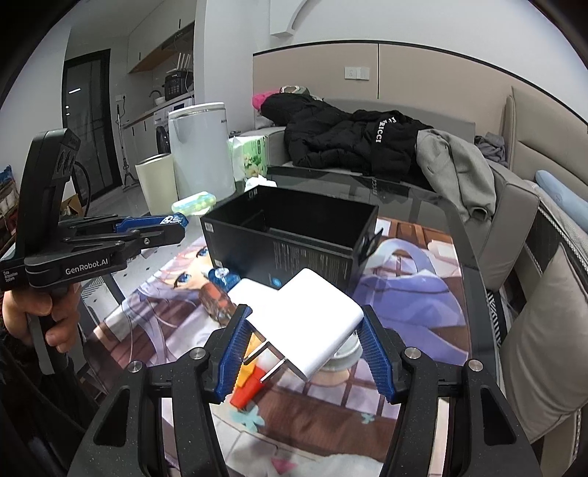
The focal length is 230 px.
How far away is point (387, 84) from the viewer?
3.565ft

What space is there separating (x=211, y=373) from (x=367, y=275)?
0.743 ft

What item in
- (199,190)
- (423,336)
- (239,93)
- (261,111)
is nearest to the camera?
(423,336)

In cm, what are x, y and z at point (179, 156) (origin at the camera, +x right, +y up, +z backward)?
(-26.1, 20.5, -38.9)

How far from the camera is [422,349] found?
178mm

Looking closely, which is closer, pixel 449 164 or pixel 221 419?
pixel 221 419

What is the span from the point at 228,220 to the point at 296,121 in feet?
3.129

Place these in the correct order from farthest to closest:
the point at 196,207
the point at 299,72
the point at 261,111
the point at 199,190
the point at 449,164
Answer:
the point at 299,72 → the point at 261,111 → the point at 449,164 → the point at 199,190 → the point at 196,207

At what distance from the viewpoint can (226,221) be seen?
0.276 meters

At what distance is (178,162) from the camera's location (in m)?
0.396

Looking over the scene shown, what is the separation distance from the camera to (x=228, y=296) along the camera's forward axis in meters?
0.209

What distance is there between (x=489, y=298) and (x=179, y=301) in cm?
111.5

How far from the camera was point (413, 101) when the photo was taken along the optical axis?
42.10 inches

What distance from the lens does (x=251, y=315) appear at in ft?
0.341

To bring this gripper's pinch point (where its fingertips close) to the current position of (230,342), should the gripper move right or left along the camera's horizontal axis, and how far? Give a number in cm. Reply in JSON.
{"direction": "left", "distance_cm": 3.2}

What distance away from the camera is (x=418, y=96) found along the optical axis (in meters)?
1.033

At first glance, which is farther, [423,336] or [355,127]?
[355,127]

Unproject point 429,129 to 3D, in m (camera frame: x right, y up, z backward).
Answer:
(0.543, 0.542, -0.754)

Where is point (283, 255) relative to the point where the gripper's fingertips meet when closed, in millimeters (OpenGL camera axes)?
(-20, 35, -76)

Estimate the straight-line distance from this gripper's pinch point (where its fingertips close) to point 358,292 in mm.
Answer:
128

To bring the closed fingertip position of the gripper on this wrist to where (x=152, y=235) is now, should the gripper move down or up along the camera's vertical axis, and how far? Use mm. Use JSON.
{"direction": "up", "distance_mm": 52}

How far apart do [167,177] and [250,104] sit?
159.4 cm

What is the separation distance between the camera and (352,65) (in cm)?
110.1

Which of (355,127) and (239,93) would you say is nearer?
(355,127)

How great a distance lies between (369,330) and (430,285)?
198 millimetres

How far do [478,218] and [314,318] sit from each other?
2.847ft

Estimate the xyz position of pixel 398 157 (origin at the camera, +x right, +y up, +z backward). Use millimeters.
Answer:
(354, 361, -736)
